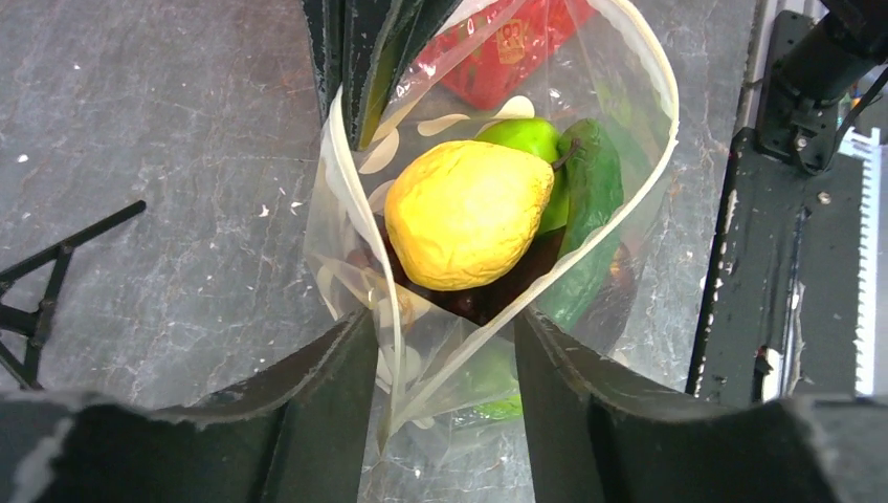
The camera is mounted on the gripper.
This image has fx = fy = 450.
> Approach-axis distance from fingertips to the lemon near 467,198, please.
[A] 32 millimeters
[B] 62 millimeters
B
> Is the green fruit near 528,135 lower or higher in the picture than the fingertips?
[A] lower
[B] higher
B
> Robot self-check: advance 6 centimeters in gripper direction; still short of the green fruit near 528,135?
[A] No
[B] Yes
B
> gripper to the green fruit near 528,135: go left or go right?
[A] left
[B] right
B
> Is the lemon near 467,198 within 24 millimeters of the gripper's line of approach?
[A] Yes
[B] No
A
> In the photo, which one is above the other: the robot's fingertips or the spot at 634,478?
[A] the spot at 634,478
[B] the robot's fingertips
B
